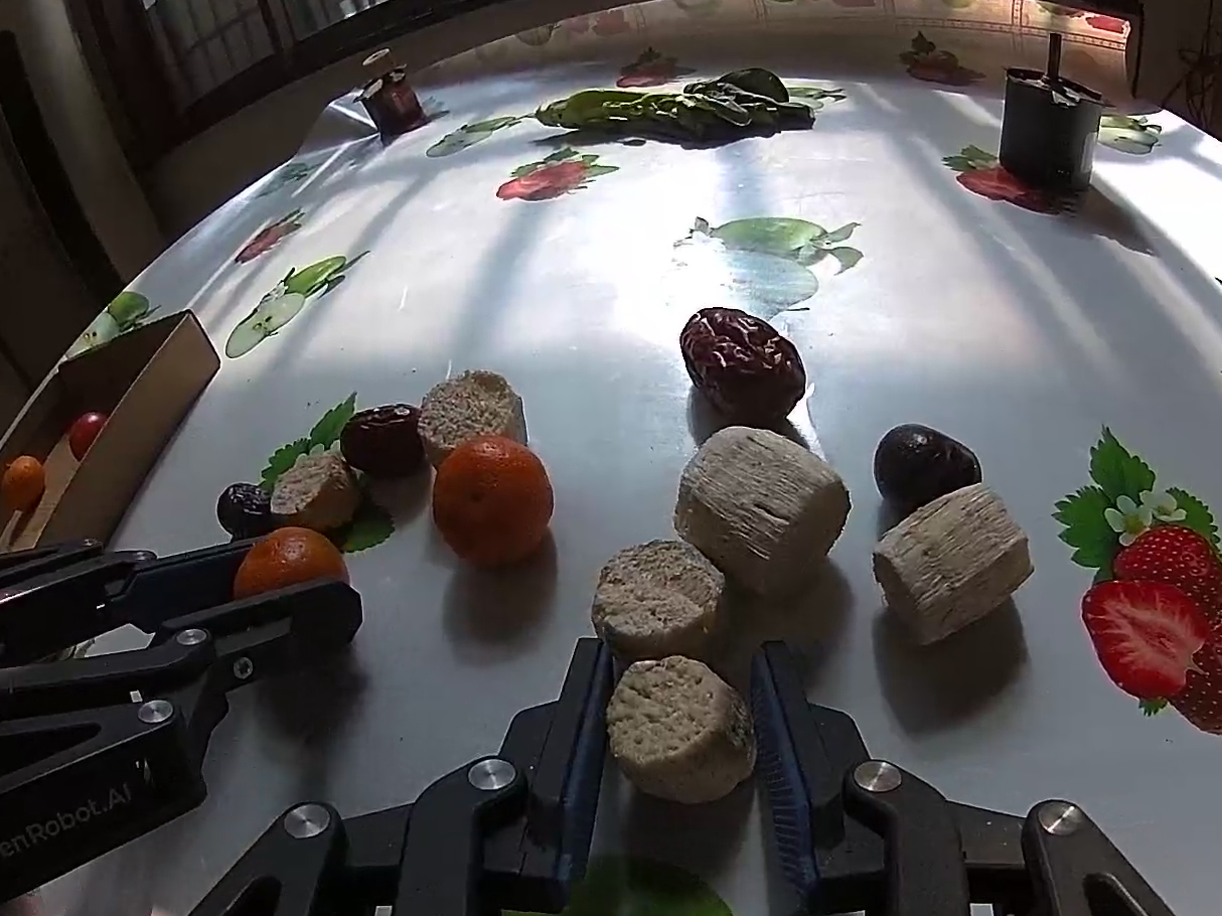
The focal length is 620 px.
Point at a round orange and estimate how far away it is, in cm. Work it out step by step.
Pixel: (491, 488)
Endpoints: (492, 436), (492, 566)
Span in the image = 566 - 436 = 130 px
True span: about 3.2 cm
Depth = focal length * true span / span in the image = 620 * 3.2 / 130 = 15.3 cm
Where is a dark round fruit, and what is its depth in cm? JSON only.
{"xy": [922, 461], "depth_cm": 13.5}
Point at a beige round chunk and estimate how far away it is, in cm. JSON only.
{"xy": [681, 739], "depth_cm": 10.1}
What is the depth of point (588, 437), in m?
0.183
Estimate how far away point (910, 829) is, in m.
0.066
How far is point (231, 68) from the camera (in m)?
1.192
